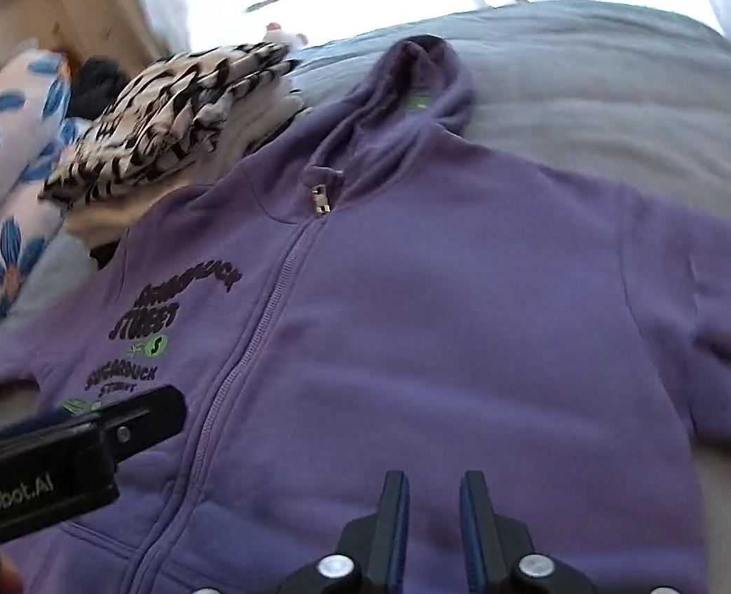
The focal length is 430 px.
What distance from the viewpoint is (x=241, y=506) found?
0.601 ft

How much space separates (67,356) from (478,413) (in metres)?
0.38

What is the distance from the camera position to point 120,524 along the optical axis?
0.637 feet

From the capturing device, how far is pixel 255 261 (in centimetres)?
33.7

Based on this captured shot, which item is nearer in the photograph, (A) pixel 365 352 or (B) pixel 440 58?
(A) pixel 365 352

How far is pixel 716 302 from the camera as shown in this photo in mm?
174

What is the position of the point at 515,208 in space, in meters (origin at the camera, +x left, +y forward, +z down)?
(-0.100, 0.276, -0.063)

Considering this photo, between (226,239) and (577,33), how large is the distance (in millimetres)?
660

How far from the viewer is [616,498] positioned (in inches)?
5.03

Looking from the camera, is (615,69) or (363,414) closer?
(363,414)

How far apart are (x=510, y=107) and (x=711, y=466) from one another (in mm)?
401

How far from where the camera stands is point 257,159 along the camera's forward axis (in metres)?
0.40

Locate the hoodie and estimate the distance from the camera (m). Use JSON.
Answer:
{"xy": [466, 311], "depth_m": 0.223}

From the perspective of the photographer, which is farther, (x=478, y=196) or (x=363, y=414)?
(x=478, y=196)

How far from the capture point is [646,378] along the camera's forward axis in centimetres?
15.4

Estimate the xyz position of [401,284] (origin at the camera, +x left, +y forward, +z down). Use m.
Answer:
(-0.021, 0.256, -0.007)

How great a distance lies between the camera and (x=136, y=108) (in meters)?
0.45

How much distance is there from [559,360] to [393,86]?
405mm
